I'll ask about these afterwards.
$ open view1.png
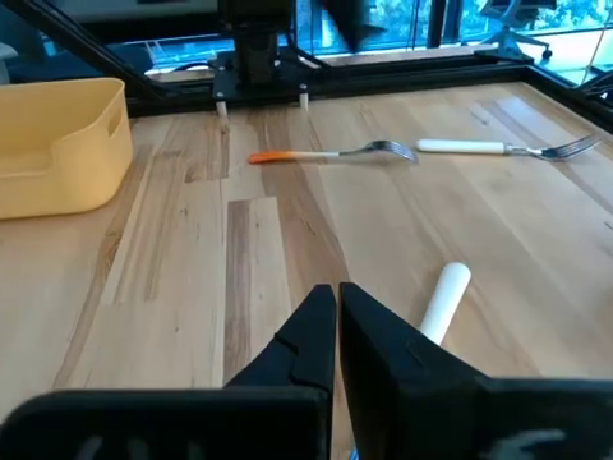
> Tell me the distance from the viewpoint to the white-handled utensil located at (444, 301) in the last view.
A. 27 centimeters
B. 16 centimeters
A.
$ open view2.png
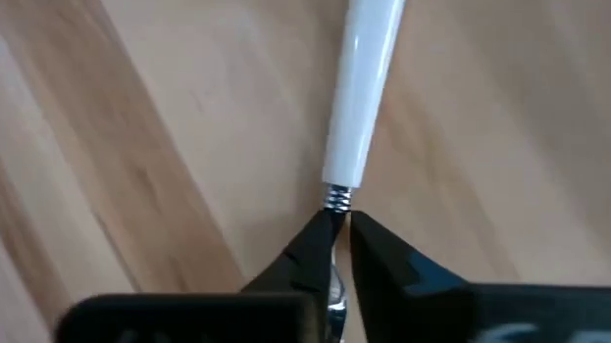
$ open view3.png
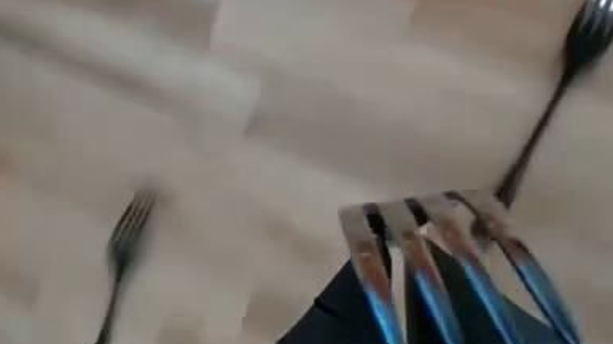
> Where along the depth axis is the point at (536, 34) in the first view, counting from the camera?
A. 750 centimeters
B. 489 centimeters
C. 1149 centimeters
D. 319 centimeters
D.
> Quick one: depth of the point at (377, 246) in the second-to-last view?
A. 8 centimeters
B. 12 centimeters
A.
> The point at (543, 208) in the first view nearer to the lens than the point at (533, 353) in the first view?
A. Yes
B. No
B.
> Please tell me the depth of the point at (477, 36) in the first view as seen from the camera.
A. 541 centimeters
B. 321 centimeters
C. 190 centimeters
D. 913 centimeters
B.
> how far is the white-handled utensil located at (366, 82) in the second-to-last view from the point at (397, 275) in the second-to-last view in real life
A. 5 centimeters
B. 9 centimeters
A.
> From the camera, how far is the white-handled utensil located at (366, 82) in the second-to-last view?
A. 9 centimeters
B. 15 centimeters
A.
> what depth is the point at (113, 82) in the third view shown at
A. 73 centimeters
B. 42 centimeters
B.
